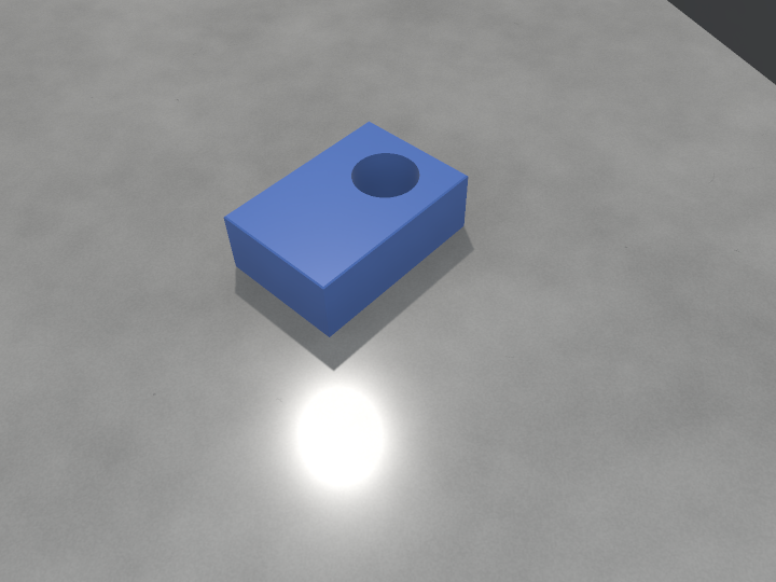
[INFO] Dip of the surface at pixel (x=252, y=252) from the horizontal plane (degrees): 90 deg
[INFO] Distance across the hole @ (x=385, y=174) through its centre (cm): 2.3 centimetres
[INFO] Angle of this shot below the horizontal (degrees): 49 deg
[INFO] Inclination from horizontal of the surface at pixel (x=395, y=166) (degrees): 90 deg
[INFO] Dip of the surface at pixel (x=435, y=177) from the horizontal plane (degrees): 0 deg
